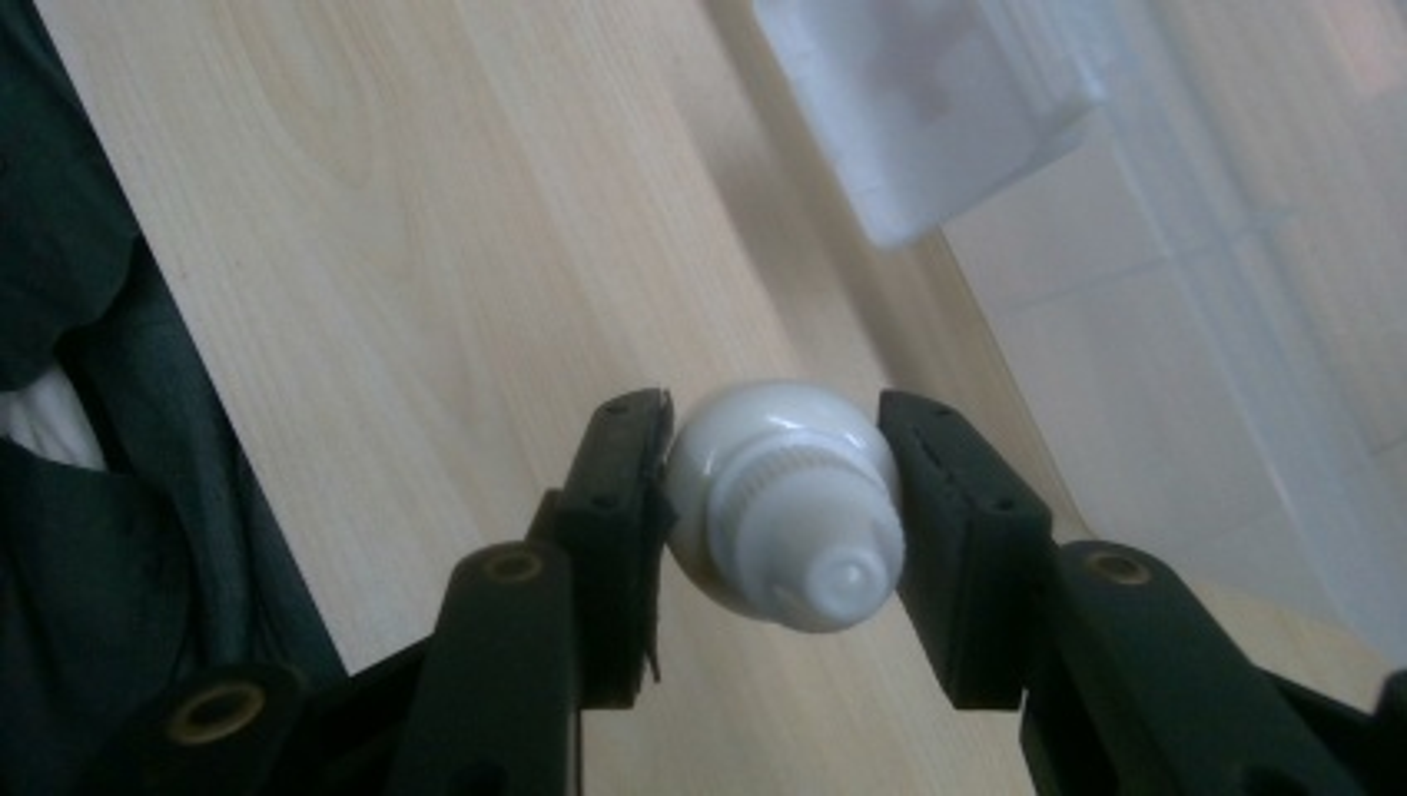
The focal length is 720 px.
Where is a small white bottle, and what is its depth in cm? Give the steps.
Position in the image: (778, 472)
Opposite edges: (675, 507), (894, 507)
Size in the image = 894 − 675 = 219 px
Physical size ≈ 2.6 cm
Depth = focal length × physical size ÷ size in the image = 720 × 2.6 ÷ 219 = 8.5 cm
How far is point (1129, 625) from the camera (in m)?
0.061
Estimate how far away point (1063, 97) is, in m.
0.122
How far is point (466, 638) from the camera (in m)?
0.061
